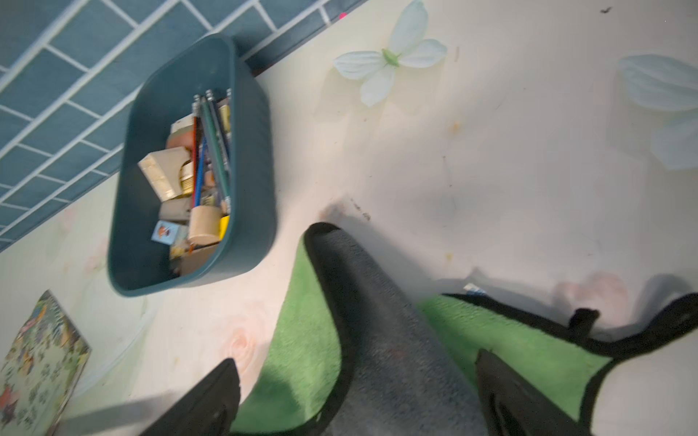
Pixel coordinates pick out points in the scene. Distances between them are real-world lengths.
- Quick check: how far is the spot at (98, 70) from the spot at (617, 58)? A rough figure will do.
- The estimated distance from the spot at (617, 58) to the spot at (98, 70) is 53 centimeters.
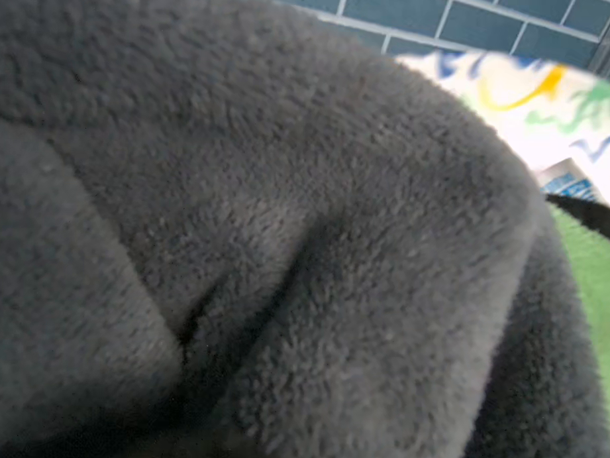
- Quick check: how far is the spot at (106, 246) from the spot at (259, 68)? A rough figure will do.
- The estimated distance from the spot at (259, 68) to the spot at (106, 246) is 3 centimeters.
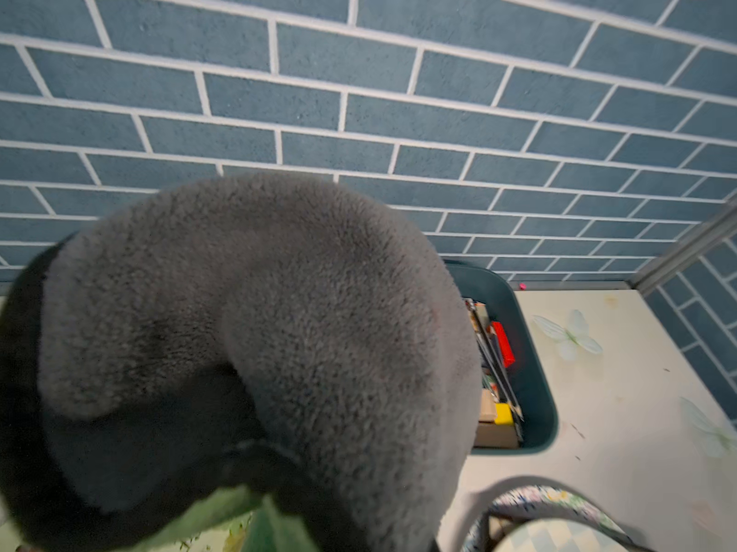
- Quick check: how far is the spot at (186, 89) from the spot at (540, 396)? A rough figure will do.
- The estimated distance from the spot at (540, 396) to the spot at (186, 89) is 47 centimeters.
